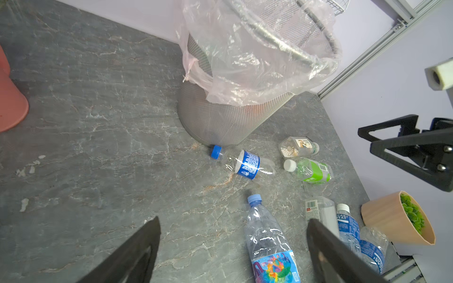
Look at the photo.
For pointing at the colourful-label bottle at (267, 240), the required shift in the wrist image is down.
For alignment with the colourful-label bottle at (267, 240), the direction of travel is right.
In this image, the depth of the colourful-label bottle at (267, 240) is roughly 311 millimeters.
